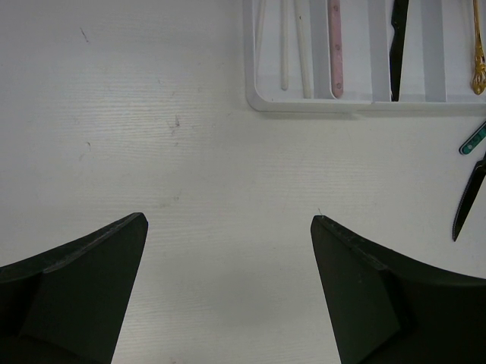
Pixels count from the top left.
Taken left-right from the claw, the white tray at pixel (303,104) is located 75 mm right.
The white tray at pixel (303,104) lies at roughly 326 mm from the camera.
